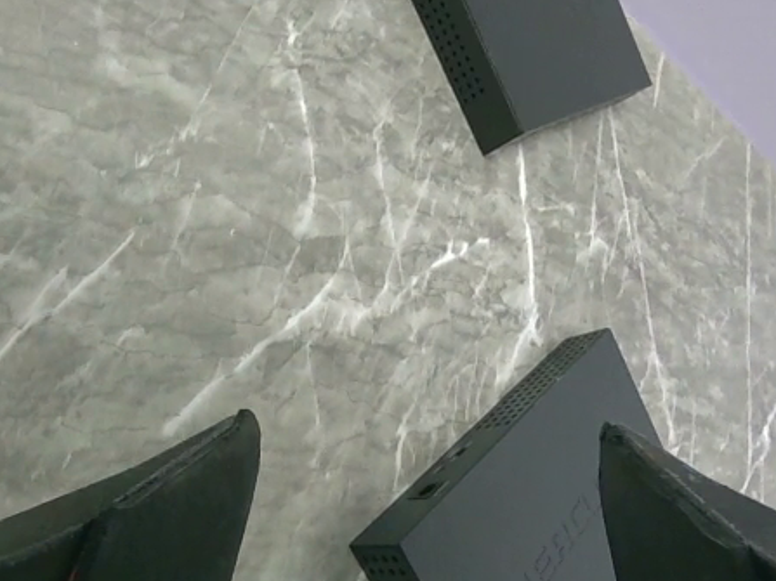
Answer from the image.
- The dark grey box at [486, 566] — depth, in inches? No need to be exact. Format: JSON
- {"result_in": 9}
